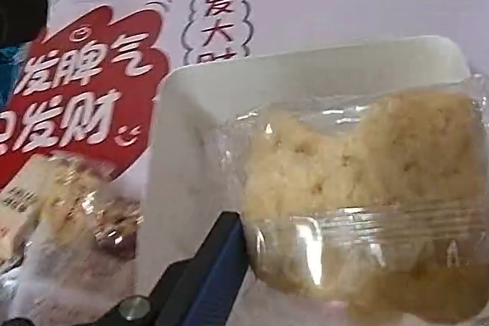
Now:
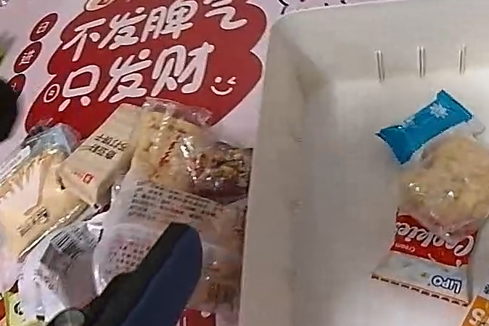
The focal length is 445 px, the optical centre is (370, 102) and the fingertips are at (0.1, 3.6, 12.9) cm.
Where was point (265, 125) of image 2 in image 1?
[154, 185]
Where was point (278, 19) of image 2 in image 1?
[175, 70]
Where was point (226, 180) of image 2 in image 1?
[126, 236]
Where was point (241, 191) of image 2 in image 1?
[136, 248]
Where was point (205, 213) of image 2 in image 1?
[105, 271]
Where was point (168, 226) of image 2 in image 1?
[72, 285]
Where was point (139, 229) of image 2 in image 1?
[46, 288]
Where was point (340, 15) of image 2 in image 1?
[232, 69]
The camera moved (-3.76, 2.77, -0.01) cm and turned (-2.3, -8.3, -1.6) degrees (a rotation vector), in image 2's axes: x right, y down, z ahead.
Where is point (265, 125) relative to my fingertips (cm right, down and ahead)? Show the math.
In image 1: (154, 185)
Lens distortion: too large to triangulate
Depth ≈ 29.9 cm
Right of the camera ≈ -7.2 cm
Down from the camera ≈ 1.6 cm
Offset = (right, down, depth) − fingertips = (-7.2, 1.6, 29.9) − (0.1, 3.6, 12.9) = (-7.3, -2.0, 17.0) cm
Between the fingers? no
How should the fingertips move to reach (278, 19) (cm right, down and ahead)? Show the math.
In image 1: (175, 70)
Lens distortion: too large to triangulate
Depth ≈ 35.4 cm
Right of the camera ≈ -7.5 cm
Down from the camera ≈ -6.8 cm
Offset = (right, down, depth) − fingertips = (-7.5, -6.8, 35.4) − (0.1, 3.6, 12.9) = (-7.6, -10.4, 22.5) cm
Between the fingers? no
